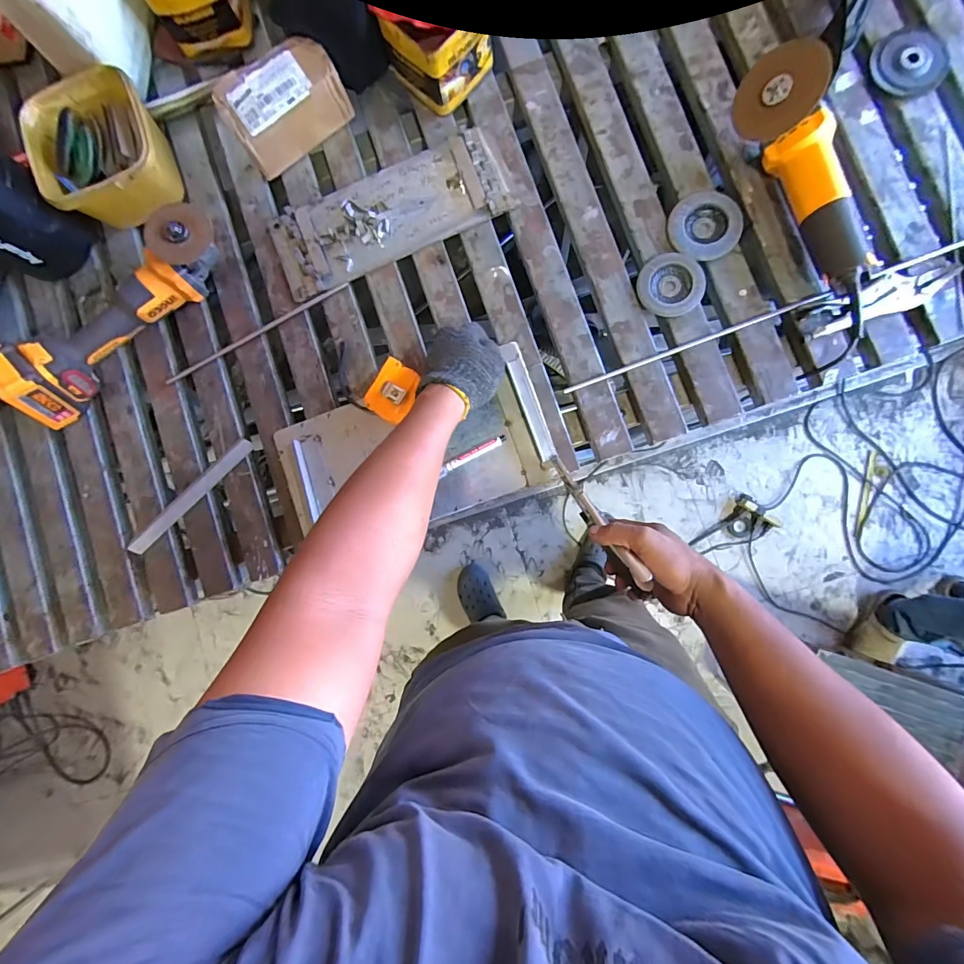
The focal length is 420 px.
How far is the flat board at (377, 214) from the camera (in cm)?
61.4
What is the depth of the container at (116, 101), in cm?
61.0
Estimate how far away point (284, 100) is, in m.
0.57
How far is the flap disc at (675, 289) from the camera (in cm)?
57.3
